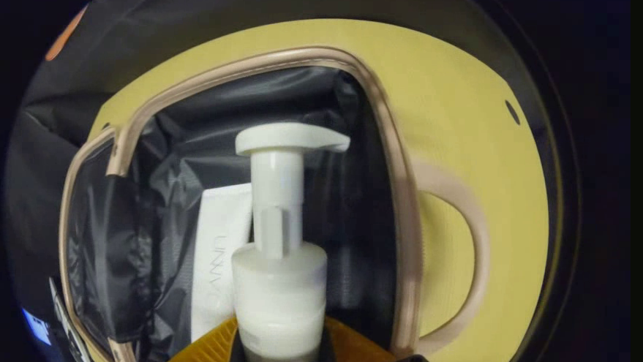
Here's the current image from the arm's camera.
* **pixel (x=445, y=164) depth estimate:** 20 centimetres
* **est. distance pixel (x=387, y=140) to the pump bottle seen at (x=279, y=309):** 12 centimetres
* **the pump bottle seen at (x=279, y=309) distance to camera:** 8 centimetres
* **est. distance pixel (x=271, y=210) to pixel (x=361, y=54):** 27 centimetres
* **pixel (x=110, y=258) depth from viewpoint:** 15 centimetres
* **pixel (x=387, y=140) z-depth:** 14 centimetres
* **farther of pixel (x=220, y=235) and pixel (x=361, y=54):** pixel (x=361, y=54)
